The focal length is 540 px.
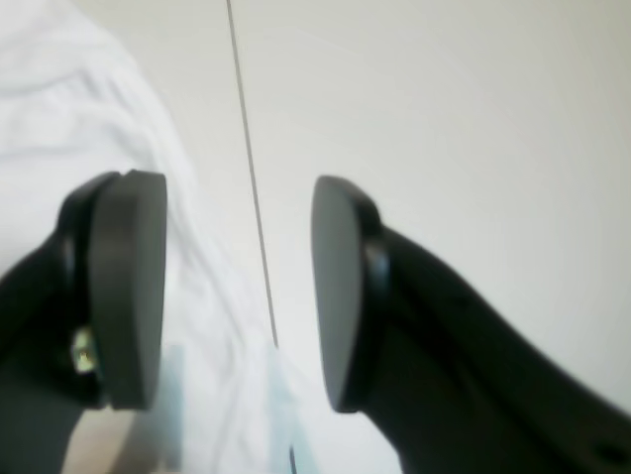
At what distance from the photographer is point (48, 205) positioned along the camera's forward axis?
0.233 metres

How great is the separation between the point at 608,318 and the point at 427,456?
23.5 centimetres

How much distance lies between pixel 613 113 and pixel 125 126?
25.1 centimetres

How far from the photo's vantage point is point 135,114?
9.96 inches

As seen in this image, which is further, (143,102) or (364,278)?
(143,102)

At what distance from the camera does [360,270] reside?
8.8 centimetres

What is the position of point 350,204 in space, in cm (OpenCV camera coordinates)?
(0.6, -0.5, 9.6)

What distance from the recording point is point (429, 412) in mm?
79

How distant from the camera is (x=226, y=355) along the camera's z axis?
0.775ft

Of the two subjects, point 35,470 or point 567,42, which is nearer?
point 35,470

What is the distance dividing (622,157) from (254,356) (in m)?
0.216

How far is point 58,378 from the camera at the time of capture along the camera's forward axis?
8.1 cm

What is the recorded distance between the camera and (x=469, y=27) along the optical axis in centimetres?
30.7

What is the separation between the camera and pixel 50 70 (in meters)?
0.248

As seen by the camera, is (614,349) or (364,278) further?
(614,349)

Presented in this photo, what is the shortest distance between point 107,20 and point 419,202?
0.585 feet

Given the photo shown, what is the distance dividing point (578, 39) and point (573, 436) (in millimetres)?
310

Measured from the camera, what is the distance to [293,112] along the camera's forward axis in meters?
0.272

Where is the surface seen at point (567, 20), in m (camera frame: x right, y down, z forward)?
(0.133, -0.116, 0.321)

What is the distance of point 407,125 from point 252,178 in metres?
0.084

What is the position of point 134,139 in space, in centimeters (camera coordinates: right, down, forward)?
(-8.6, -4.6, 25.0)
